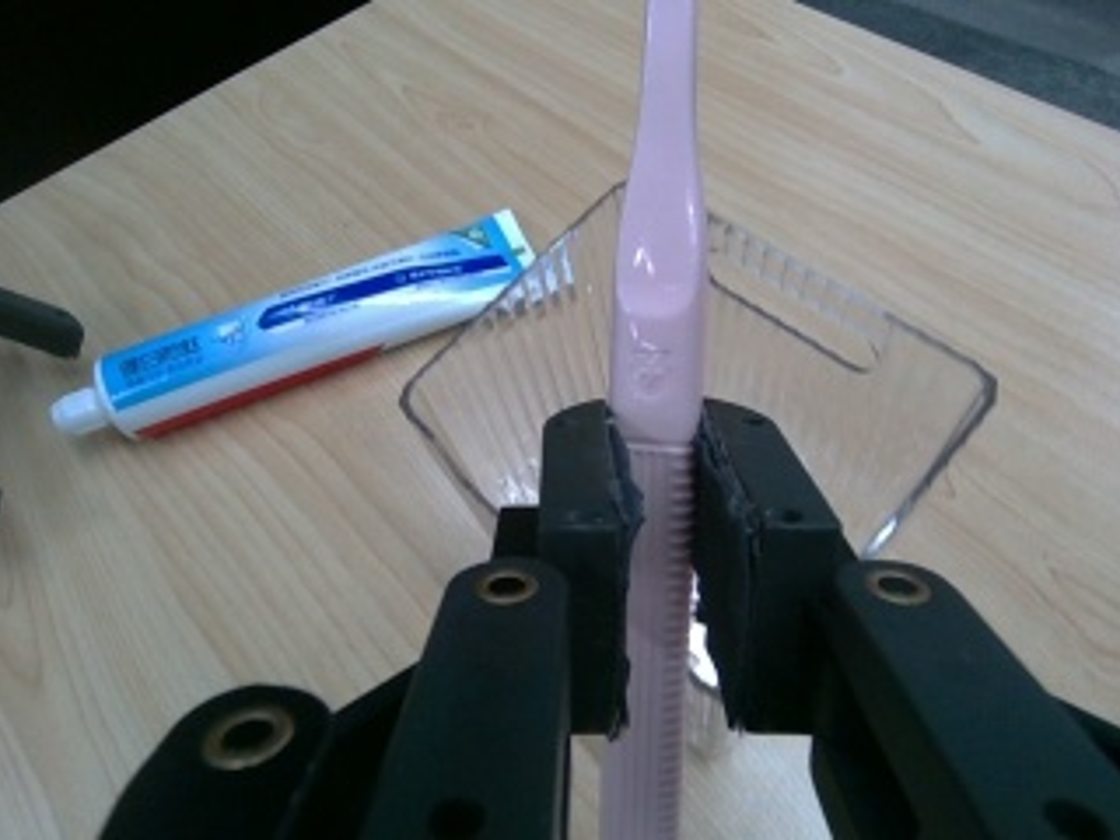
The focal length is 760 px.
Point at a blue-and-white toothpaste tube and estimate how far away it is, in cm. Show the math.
Position in the image: (316, 327)
Edges: (58, 422), (531, 249)
Size in the image = sqrt((531 - 58)^2 + (422 - 249)^2) = 504 px
Physical size ≈ 20.9 cm
Distance = focal length * physical size / size in the image = 760 * 20.9 / 504 = 31.5 cm
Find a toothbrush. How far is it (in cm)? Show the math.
Position in the image: (656, 341)
Edges: (616, 418), (699, 421)
Size in the image = sqrt((699 - 616)^2 + (421 - 418)^2) = 83 px
Physical size ≈ 1.1 cm
Distance = focal length * physical size / size in the image = 760 * 1.1 / 83 = 10.1 cm
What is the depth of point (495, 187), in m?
0.39
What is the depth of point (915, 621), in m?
0.07
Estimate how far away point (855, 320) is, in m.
0.18
